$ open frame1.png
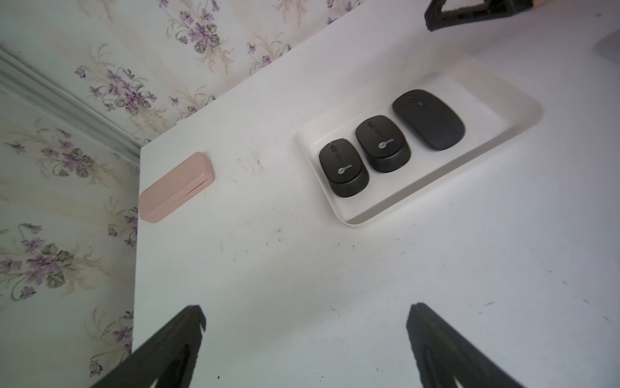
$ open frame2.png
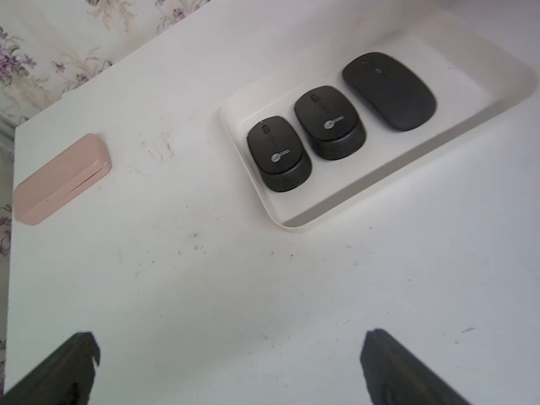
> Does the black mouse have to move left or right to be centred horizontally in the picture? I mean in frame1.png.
left
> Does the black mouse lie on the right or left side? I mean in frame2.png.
right
